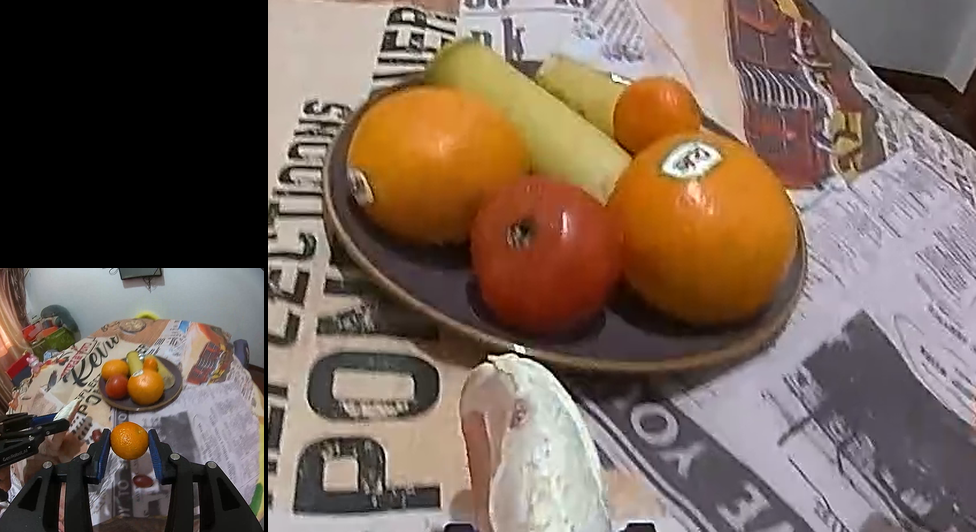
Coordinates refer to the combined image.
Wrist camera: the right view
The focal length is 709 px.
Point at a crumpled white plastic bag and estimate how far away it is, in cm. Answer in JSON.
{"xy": [543, 479], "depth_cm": 11.7}
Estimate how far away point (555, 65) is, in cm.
29.8
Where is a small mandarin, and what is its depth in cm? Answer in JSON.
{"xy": [658, 112], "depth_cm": 24.7}
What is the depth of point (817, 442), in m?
0.226
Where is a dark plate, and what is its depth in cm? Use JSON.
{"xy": [670, 353], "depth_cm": 22.3}
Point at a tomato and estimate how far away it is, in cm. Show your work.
Position in the image: (546, 253)
Edges: (540, 174), (555, 338)
Apparent size = √((555 − 540)² + (338 − 174)²) = 165 px
True size ≈ 5.0 cm
Depth = focal length × true size ÷ apparent size = 709 × 5.0 ÷ 165 = 21.5 cm
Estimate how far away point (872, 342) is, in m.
0.269
